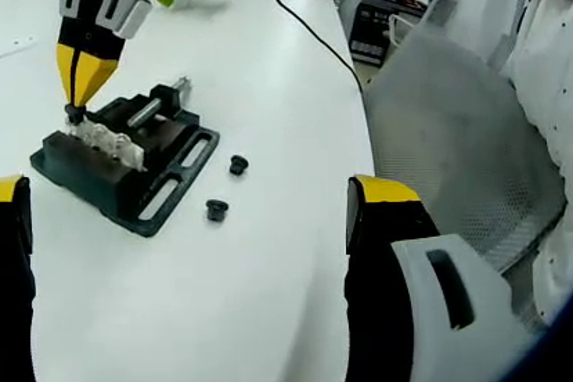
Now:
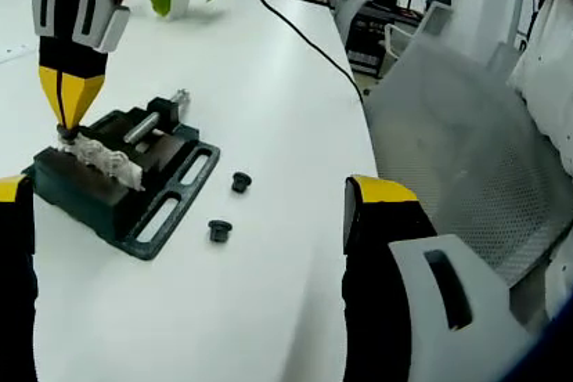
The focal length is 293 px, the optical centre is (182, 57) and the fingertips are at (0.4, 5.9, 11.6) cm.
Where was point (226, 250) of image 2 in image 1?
[224, 229]
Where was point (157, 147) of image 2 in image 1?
[158, 131]
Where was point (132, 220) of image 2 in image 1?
[134, 199]
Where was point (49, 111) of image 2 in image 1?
[60, 92]
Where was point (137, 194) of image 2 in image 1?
[139, 174]
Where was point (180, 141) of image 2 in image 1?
[181, 126]
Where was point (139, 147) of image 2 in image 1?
[141, 131]
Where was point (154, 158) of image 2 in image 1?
[155, 141]
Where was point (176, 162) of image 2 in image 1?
[177, 145]
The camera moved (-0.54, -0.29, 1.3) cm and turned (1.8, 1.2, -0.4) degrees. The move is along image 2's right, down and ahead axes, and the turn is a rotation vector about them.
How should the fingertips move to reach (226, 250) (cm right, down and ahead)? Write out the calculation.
In image 1: (224, 229)
Lens distortion: too large to triangulate
Depth by eye ~ 18.2 cm
Right of the camera ~ 3.2 cm
Down from the camera ~ 14.4 cm
Offset = (right, down, depth) - fingertips = (3.2, 14.4, 18.2) - (0.4, 5.9, 11.6) = (2.8, 8.5, 6.6) cm
Between the fingers? no
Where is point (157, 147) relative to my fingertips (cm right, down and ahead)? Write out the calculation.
In image 1: (158, 131)
Lens distortion: small
With the camera's turn undone = (158, 131) rotated by (-1.8, -1.2, 0.4) degrees = (151, 141)
Disparity in x = 151 - 157 = -6 px, too small to triangulate
Depth by eye ~ 25.7 cm
Right of the camera ~ -2.3 cm
Down from the camera ~ 8.2 cm
Offset = (right, down, depth) - fingertips = (-2.3, 8.2, 25.7) - (0.4, 5.9, 11.6) = (-2.7, 2.3, 14.1) cm
Between the fingers? no
